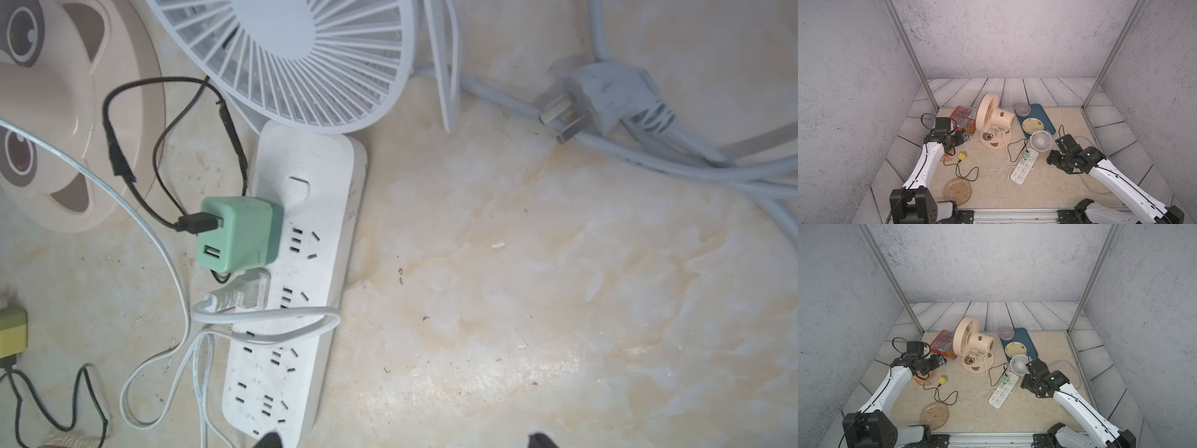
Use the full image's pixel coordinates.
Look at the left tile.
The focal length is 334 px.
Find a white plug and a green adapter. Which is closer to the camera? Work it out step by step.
White plug: pixel (244, 294), depth ~ 22.1 cm
Green adapter: pixel (237, 237), depth ~ 19.3 cm
Compare the depths: 19.3 < 22.1
Closer: green adapter
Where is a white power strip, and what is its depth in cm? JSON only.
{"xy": [290, 294], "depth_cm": 23.5}
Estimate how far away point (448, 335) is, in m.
0.236
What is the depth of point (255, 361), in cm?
25.0
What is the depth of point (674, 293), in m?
0.193
